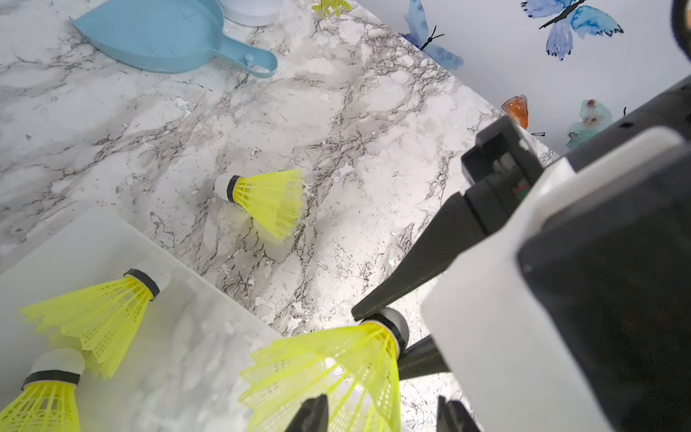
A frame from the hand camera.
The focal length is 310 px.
Please identify which of the spot at x=335, y=240 and the spot at x=227, y=399 is nearest the camera. Use a full sentence.
=> From the camera's viewpoint, the closer of the spot at x=335, y=240 and the spot at x=227, y=399 is the spot at x=227, y=399.
Which is the more distant of the spot at x=291, y=71 and the spot at x=68, y=394? Use a full sentence.
=> Checking the spot at x=291, y=71 against the spot at x=68, y=394, the farther from the camera turns out to be the spot at x=291, y=71.
Estimate the distance between the camera and the spot at x=35, y=63. I need it in meters. Use a full sentence.
=> The camera is separated from the spot at x=35, y=63 by 0.347 m.
Along the viewing direction, how far away is the spot at x=326, y=230 (meters)? Use a full sentence.
=> From where the picture was taken, the spot at x=326, y=230 is about 0.340 m away.
Check: the spot at x=138, y=152 nearer than 0.1 m to camera? Reply YES or NO.
=> NO
